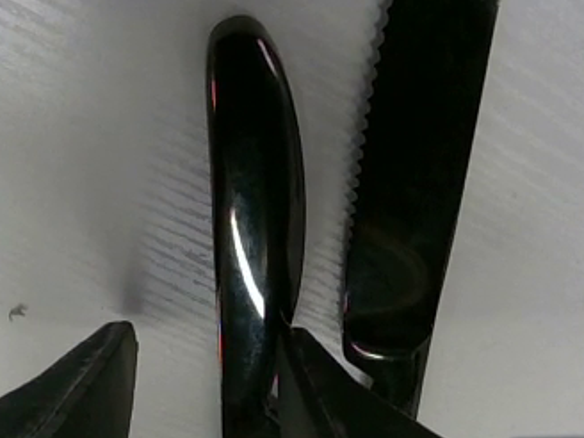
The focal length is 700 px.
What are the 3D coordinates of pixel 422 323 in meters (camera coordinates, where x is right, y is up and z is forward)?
(0.028, -0.023, 0.151)

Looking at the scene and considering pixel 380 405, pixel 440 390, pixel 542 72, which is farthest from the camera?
pixel 440 390

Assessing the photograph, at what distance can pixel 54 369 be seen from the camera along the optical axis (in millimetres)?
109

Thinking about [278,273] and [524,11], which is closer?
[524,11]

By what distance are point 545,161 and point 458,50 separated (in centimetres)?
3.1

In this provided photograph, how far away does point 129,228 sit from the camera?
135mm

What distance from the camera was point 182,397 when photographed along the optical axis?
0.553ft

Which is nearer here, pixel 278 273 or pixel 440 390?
pixel 278 273

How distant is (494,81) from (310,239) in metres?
0.04

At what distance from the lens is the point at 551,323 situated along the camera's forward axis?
15.8cm

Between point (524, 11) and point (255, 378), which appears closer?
point (524, 11)

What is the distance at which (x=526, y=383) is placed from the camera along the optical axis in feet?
0.56

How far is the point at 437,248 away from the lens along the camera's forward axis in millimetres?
138

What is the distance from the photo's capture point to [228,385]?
156 mm

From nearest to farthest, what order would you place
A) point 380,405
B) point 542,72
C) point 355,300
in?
1. point 380,405
2. point 542,72
3. point 355,300

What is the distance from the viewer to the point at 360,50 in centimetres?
11.4

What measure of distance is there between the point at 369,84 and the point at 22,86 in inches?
2.27

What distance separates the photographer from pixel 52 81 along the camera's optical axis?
0.373 feet

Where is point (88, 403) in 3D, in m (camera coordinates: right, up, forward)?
(-0.030, -0.027, 0.100)

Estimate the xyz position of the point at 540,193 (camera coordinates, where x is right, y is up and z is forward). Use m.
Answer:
(0.046, 0.005, 0.134)

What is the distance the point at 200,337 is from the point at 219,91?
0.06 metres

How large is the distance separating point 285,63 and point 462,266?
58 millimetres

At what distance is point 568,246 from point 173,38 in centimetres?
8.8
